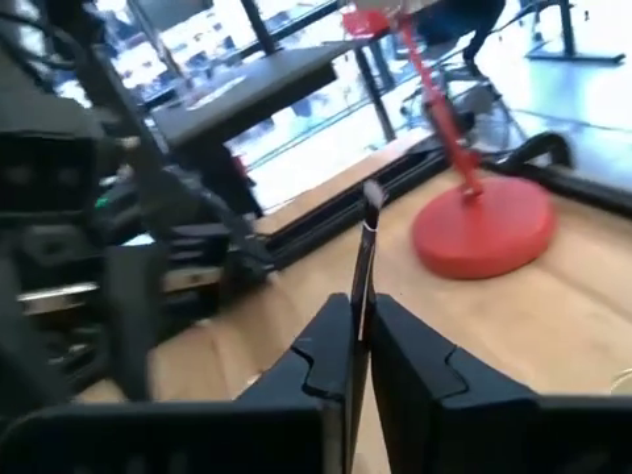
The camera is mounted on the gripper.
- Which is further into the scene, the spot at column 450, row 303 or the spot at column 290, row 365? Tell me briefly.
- The spot at column 450, row 303 lies farther out.
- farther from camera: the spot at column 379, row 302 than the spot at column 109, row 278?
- No
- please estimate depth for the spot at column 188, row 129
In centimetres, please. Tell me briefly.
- 89.1 cm.
